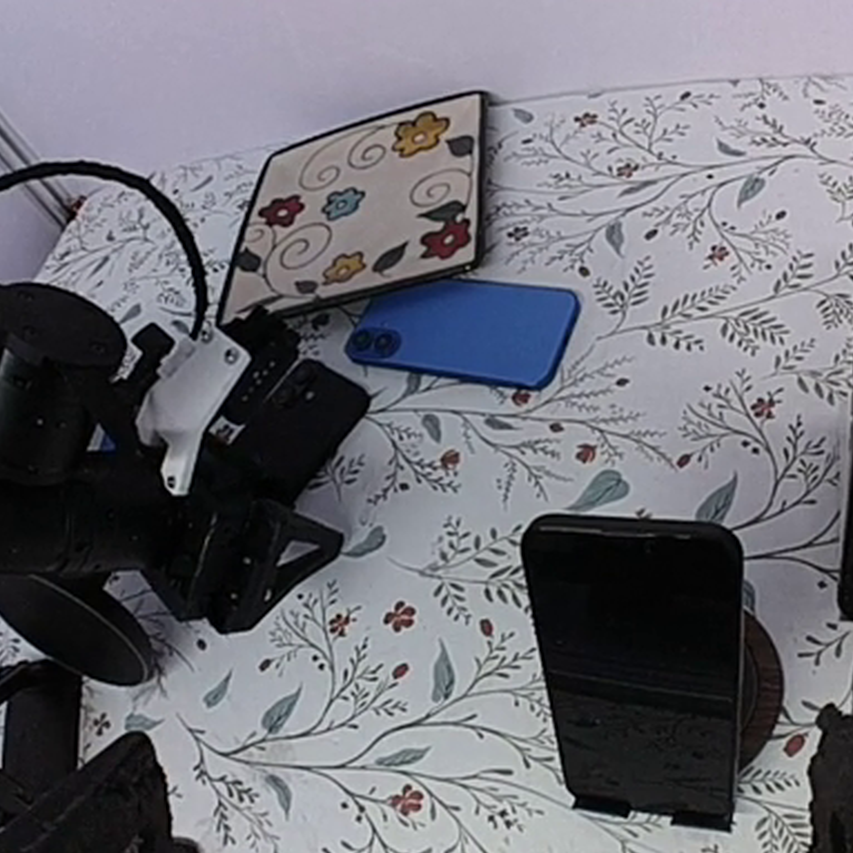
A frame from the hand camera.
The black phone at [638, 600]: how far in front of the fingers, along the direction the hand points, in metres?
0.116 m
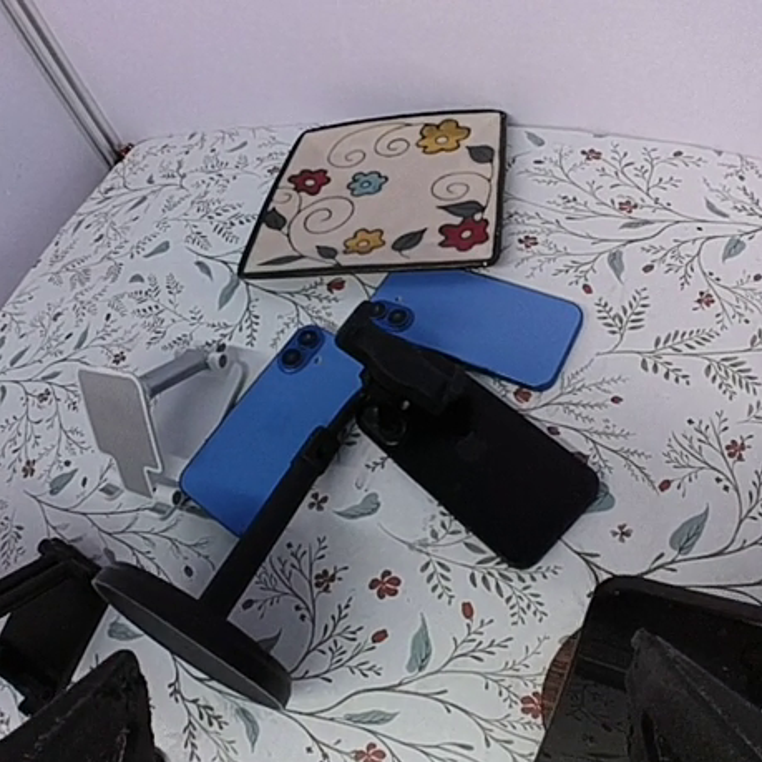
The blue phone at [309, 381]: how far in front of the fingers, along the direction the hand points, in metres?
0.280 m
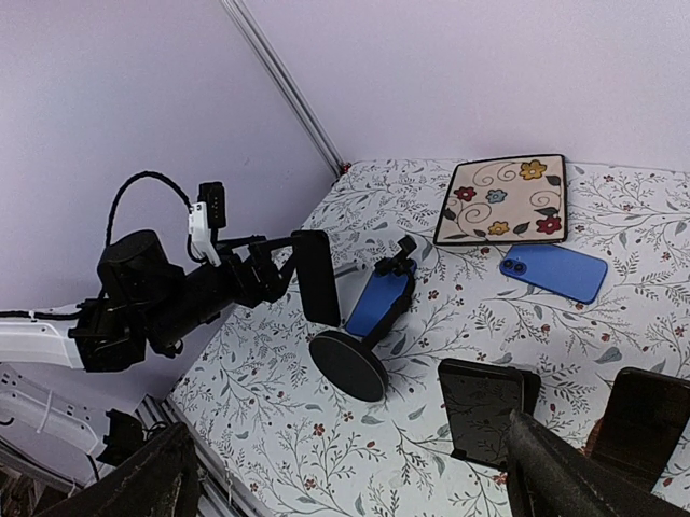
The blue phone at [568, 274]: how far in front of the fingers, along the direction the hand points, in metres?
0.307 m
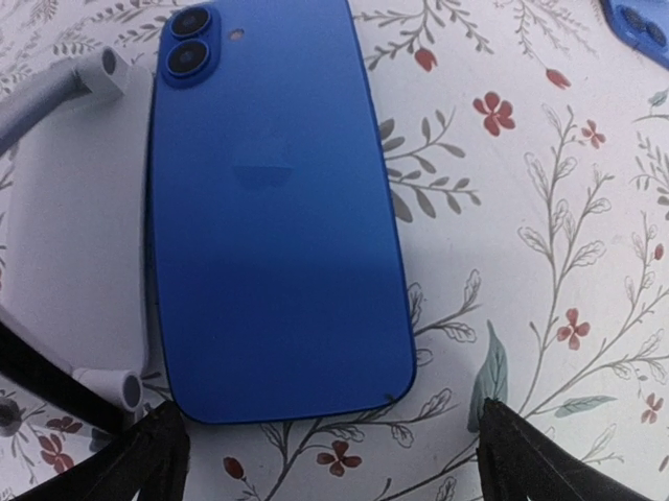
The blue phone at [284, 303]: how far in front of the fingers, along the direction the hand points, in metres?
0.016 m
